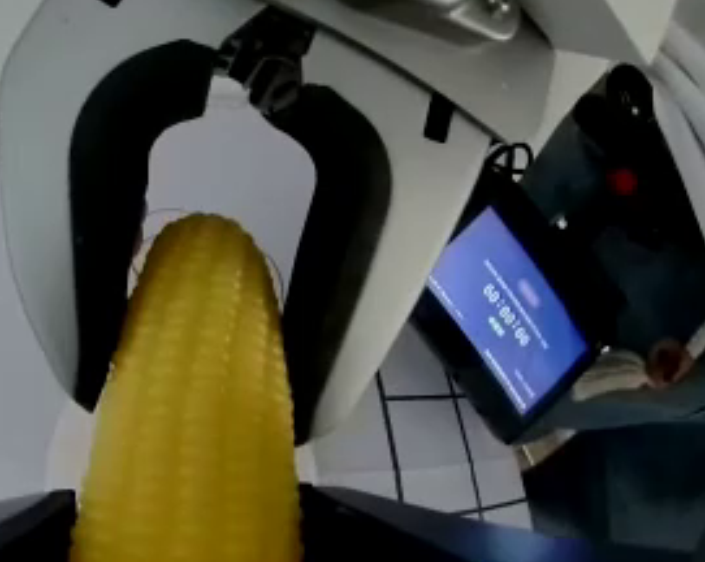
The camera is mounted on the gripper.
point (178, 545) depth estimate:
0.054 m.
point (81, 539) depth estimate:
0.052 m.
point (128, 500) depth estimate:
0.057 m.
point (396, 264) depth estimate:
0.093 m.
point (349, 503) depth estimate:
0.077 m.
